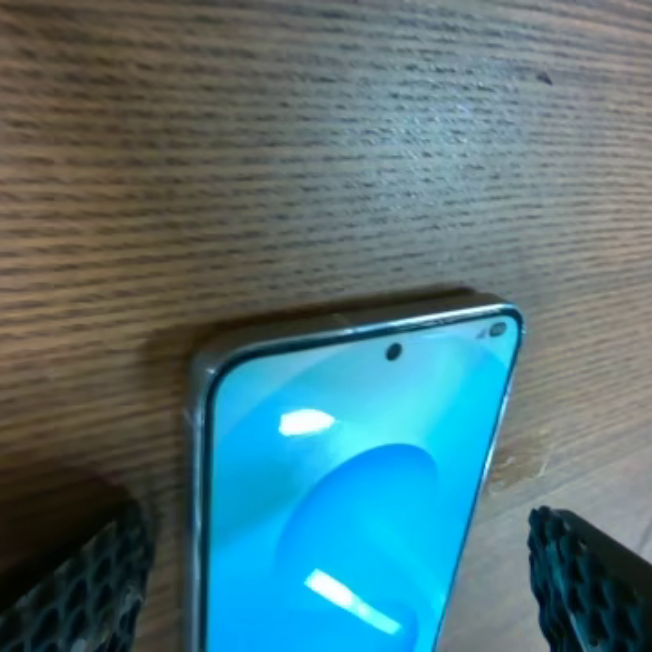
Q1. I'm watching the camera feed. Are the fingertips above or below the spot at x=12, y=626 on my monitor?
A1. above

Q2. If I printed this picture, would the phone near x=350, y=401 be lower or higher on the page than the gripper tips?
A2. higher

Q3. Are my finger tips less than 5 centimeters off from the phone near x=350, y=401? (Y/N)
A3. Y

